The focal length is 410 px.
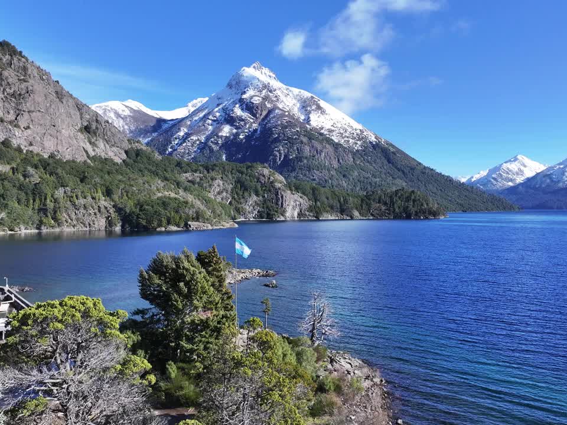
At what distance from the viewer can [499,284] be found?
249 feet

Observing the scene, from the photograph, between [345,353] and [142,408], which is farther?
[345,353]

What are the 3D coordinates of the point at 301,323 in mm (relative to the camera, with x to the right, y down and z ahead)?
(2324, 14595, 54349)

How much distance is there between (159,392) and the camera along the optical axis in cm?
3066

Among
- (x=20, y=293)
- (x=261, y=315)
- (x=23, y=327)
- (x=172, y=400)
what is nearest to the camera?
(x=23, y=327)

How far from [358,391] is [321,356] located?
690 cm

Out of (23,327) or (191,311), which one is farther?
(191,311)

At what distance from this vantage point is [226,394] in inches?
842

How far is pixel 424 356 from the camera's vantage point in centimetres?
4333

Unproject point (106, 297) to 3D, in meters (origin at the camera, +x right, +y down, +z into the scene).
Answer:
(-28.92, 13.92, 66.51)

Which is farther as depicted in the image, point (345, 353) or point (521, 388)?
point (345, 353)

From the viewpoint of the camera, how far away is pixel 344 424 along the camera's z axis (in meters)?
30.1

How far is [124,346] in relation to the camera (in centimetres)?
2888

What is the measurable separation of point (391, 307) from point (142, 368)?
144ft

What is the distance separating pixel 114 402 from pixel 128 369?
3.11 metres

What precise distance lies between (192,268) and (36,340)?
59.0 feet

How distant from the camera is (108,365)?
2407cm

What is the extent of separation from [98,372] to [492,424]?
27936mm

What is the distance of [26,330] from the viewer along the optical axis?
76.0 feet

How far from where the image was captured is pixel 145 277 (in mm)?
43875

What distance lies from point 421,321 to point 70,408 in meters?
44.1

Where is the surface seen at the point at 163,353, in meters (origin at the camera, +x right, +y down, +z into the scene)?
(-10.90, 12.91, 37.22)

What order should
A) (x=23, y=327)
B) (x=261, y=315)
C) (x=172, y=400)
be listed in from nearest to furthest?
1. (x=23, y=327)
2. (x=172, y=400)
3. (x=261, y=315)
